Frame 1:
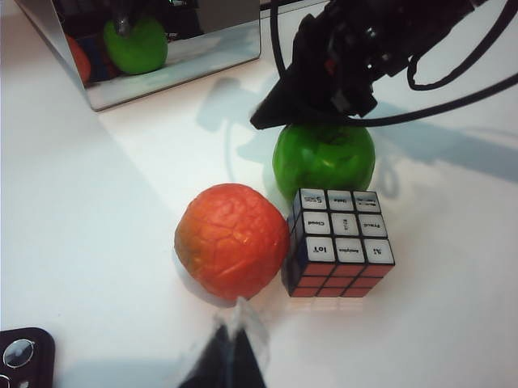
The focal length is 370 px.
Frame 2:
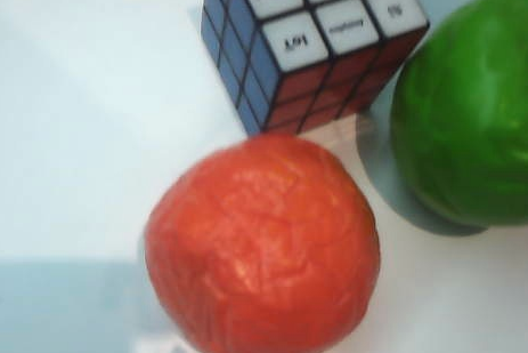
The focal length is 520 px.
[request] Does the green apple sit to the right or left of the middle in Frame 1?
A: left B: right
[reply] A
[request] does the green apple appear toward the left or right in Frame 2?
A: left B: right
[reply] B
